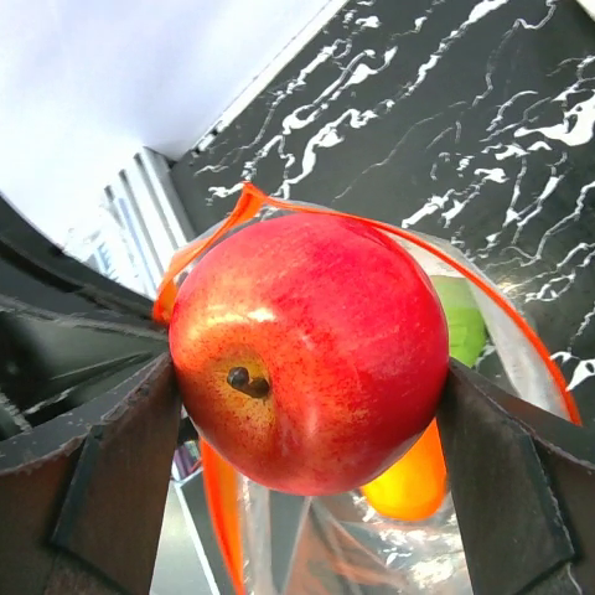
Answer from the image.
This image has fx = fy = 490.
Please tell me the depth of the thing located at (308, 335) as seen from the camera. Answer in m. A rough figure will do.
The camera is 0.11 m from the thing located at (308, 335).
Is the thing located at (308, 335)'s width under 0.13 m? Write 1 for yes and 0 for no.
1
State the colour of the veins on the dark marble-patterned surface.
The veins are white.
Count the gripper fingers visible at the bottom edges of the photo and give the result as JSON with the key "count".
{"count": 2}
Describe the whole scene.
A gripper holds a shiny red, apple-like fruit close to the camera, above a clear plastic bag with an orange edge. Orange and green items can be seen behind the fruit. In the background are a black surface with white marble-like veins and a plain white area.
